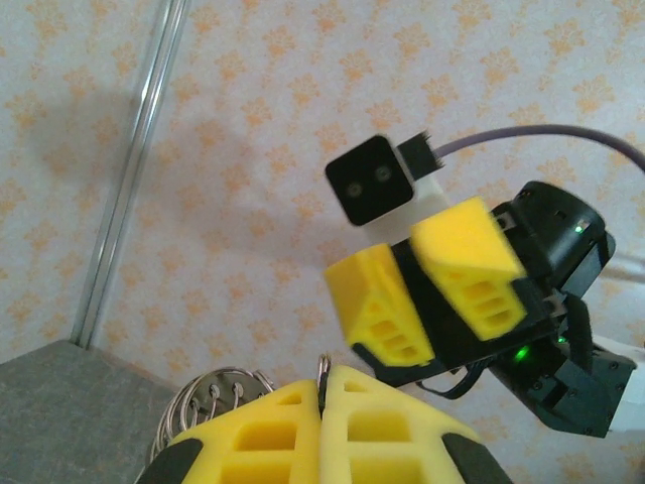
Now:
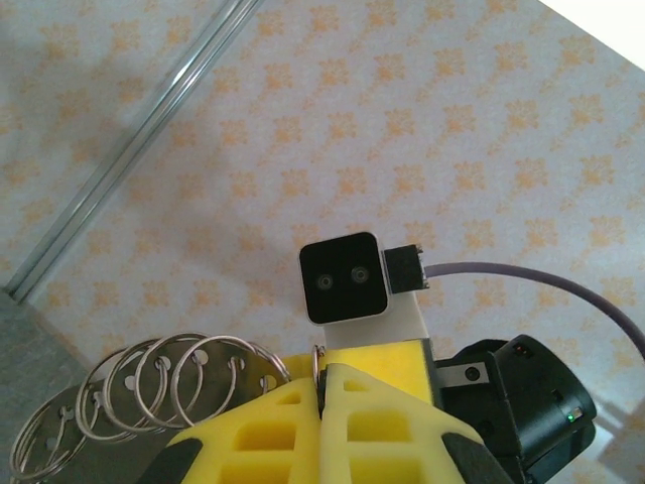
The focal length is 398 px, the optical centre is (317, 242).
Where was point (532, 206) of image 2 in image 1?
[510, 97]
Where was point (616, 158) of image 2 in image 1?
[581, 17]
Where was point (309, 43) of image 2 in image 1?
[247, 23]
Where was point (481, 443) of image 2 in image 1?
on the gripper
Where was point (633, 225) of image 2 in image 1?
[619, 78]
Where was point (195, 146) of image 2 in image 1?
[180, 159]
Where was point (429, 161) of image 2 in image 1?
[397, 91]
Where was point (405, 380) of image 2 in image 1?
moved
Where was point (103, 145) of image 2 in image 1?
[101, 188]
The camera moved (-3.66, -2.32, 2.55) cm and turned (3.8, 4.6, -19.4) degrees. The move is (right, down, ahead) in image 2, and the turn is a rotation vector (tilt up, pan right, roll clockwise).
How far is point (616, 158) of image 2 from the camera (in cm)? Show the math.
Same point in image 1: (581, 17)
Lens distortion: small
Corrected for the turn = (581, 17) rotated by (-3.8, -4.6, 19.4) degrees = (581, 147)
Shift in x = 581 - 616 = -35 px
Pixels from centre = 581 - 317 = 264 px
Depth = (focal length * move right - pixels from centre * move ahead) / shift = (398 * (-3.66) - 264 * 2.55) / (-35) = (-1456.68 - 673.2) / (-35) = -2129.88 / (-35) = 60.9 cm
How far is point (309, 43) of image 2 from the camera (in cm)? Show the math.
Same point in image 1: (247, 23)
Lens distortion: small
Corrected for the turn = (247, 23) rotated by (-3.8, -4.6, 19.4) degrees = (288, 38)
Shift in x = 288 - 309 = -21 px
Pixels from centre = 288 - 317 = -29 px
Depth = (focal length * move right - pixels from centre * move ahead) / shift = (398 * (-3.66) - (-29) * 2.55) / (-21) = (-1456.68 - (-73.95)) / (-21) = -1382.73 / (-21) = 65.8 cm
